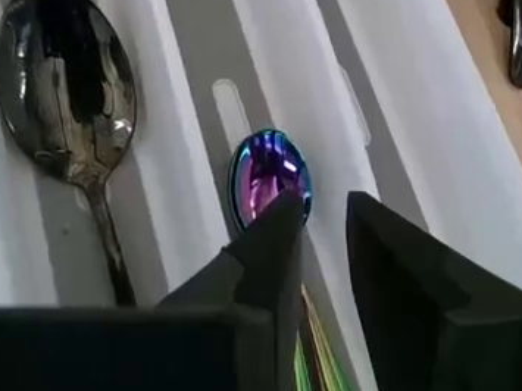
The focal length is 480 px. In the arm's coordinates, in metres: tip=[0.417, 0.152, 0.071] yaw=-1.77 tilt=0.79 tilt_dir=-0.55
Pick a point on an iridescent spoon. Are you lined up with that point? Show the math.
Iridescent spoon: at (266, 178)
Spot straight below the gripper: (241, 254)
Gap right in the picture ≈ 0.003 m
Gap up in the picture ≈ 0.023 m
Picture right, in the arm's axes = (cos(yaw), sin(yaw)) = (cos(-1.77), sin(-1.77)) = (-0.198, -0.980)
Picture up, in the arm's axes = (-sin(yaw), cos(yaw)) = (0.980, -0.198)
Move = gap right × picture right + gap up × picture up = 0.003 × (-0.198, -0.980) + 0.023 × (0.980, -0.198) = (0.022, -0.007) m
New position = tip + move = (0.417, 0.152) + (0.022, -0.007) = (0.439, 0.145) m
Distance to move = √(0.022² + (-0.007)²) = 0.023 m
Lined up (within 0.02 m)? 0.023 ≥ 0.02, so no
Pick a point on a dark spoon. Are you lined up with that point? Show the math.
Dark spoon: at (66, 75)
Spot straight below the gripper: (241, 254)
Gap right in the picture ≈ -0.066 m
Gap up in the picture ≈ 0.050 m
Picture right, in the arm's axes = (cos(yaw), sin(yaw)) = (cos(-1.77), sin(-1.77)) = (-0.198, -0.980)
Picture up, in the arm's axes = (-sin(yaw), cos(yaw)) = (0.980, -0.198)
Move = gap right × picture right + gap up × picture up = -0.066 × (-0.198, -0.980) + 0.050 × (0.980, -0.198) = (0.062, 0.055) m
New position = tip + move = (0.417, 0.152) + (0.062, 0.055) = (0.479, 0.207) m
Distance to move = √(0.062² + 0.055²) = 0.083 m
Lined up (within 0.02 m)? 0.083 ≥ 0.02, so no
